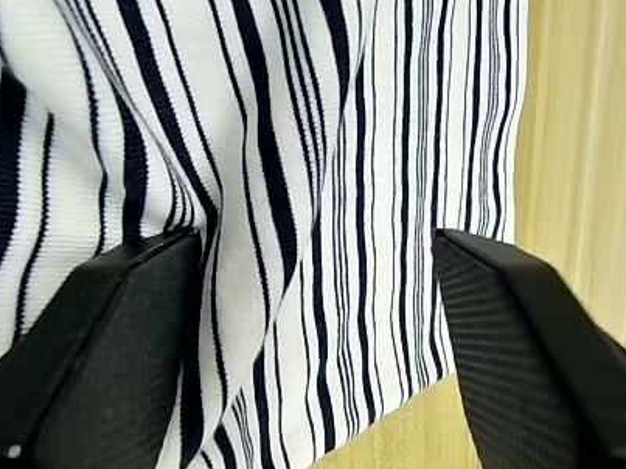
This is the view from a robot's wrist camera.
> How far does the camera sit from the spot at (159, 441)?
Looks like 82 millimeters.
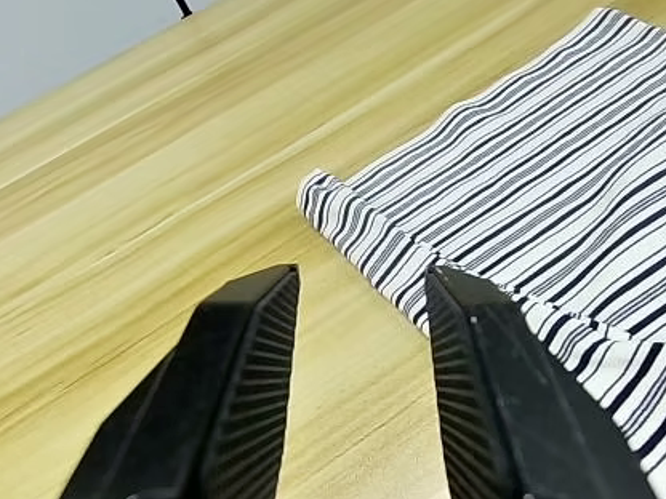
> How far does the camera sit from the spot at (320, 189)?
Looks like 324 millimeters.
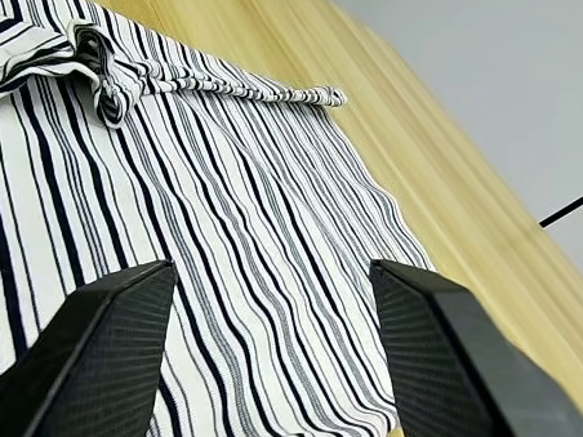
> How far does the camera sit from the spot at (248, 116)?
Looks like 303 millimeters.
